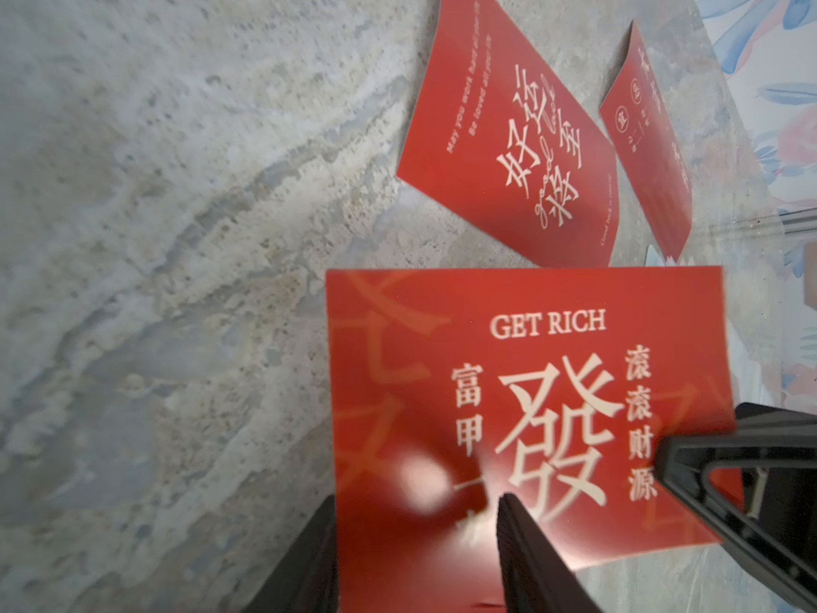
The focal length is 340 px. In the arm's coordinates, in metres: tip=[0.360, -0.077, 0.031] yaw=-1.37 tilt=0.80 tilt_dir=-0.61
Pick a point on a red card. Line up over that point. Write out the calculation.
Red card: pixel (632, 109)
Spot straight below the gripper: (423, 506)
Gap right in the image ≈ 0.174 m
Gap up in the image ≈ 0.176 m
Image right, in the arm's axes = (cos(yaw), sin(yaw)) = (cos(-1.37), sin(-1.37)) = (0.199, -0.980)
Image up, in the arm's axes = (-sin(yaw), cos(yaw)) = (0.980, 0.199)
Move = gap right · image right + gap up · image up = 0.174 · (0.199, -0.980) + 0.176 · (0.980, 0.199) = (0.207, -0.135) m
Goal = tip + move = (0.360, -0.077) + (0.207, -0.135) = (0.567, -0.212) m
Length of the move = √(0.207² + (-0.135)²) = 0.247 m
Lined up to begin with (within 0.02 m)? 0.247 ≥ 0.02, so no
